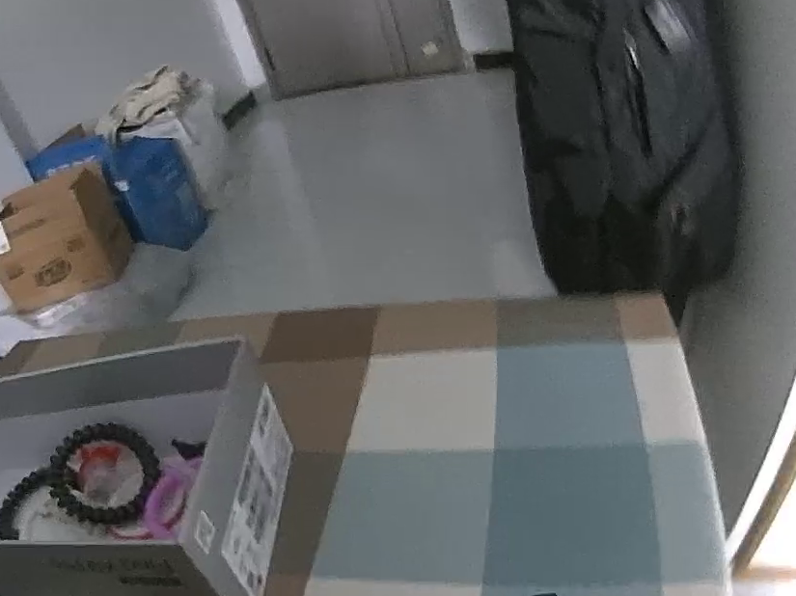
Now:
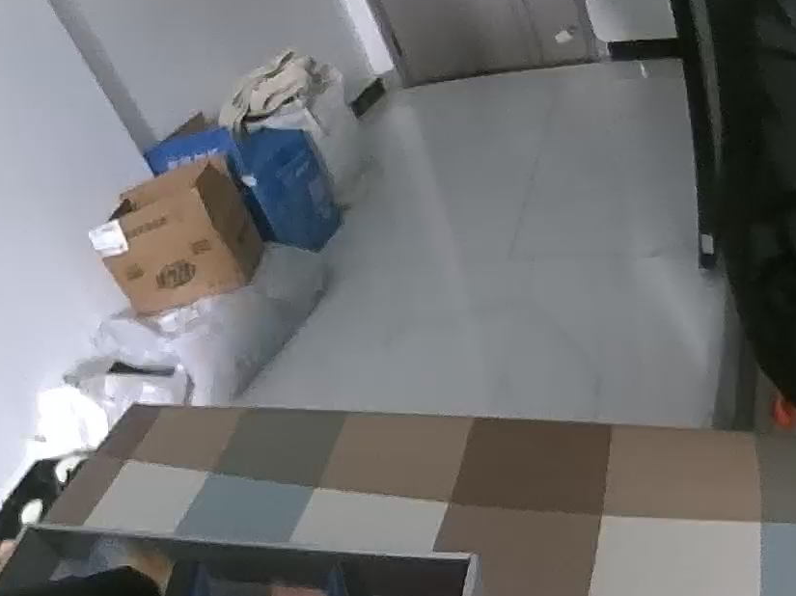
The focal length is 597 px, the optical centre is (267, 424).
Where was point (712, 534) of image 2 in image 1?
[457, 360]
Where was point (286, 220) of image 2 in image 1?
[155, 222]
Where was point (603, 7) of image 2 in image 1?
[469, 20]
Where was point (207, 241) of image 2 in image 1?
[82, 239]
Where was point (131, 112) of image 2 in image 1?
[16, 123]
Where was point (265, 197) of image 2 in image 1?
[136, 201]
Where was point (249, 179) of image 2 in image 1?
[122, 185]
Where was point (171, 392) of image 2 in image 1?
hidden
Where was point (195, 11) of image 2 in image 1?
[79, 27]
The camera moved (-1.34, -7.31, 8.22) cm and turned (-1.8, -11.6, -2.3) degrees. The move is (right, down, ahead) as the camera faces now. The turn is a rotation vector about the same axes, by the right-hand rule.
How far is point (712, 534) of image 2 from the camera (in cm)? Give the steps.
In image 1: (457, 360)
Lens distortion: too large to triangulate
Depth ≈ 16.5 cm
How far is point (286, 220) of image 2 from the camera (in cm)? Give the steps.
In image 1: (155, 222)
Lens distortion: too large to triangulate
Depth ≈ 127.0 cm
